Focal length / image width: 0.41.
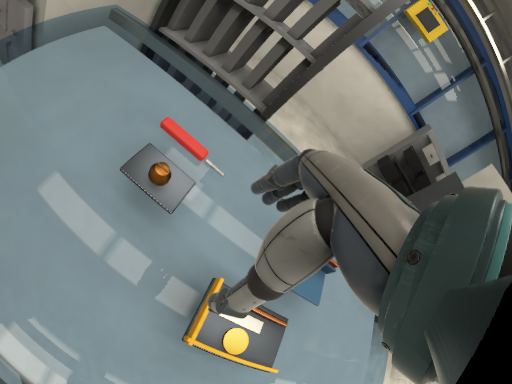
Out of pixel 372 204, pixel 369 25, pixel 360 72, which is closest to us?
pixel 372 204

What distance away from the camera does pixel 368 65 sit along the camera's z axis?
2616 millimetres

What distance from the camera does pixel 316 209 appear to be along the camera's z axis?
0.275 ft

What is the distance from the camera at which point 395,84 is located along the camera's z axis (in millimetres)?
2571

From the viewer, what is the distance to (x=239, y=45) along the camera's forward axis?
3.104 ft

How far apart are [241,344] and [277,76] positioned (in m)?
3.801

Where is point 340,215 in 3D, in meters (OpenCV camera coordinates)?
(0.030, 0.008, 0.072)

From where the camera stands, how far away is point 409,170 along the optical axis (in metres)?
3.021

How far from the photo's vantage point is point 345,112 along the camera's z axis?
10.891ft

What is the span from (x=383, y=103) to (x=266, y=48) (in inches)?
86.78

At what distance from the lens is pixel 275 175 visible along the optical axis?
15.9 centimetres

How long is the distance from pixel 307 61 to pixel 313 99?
109.02 inches

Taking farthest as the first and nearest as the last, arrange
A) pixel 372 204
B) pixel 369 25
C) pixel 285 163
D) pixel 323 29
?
pixel 323 29 > pixel 369 25 > pixel 285 163 > pixel 372 204

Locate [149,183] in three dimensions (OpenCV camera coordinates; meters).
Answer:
(-0.193, -0.015, 0.349)

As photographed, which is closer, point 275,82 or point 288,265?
point 288,265

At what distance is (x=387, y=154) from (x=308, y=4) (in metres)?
2.780

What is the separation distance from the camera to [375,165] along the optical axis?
10.659ft

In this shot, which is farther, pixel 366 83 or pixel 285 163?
pixel 366 83

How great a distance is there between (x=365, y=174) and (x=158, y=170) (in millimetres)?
340

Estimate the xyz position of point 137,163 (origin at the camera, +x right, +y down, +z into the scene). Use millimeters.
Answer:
(-220, -53, 348)

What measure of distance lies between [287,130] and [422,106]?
8.086 feet

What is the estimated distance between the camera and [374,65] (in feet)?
8.283

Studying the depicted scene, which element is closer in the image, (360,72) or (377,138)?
(360,72)
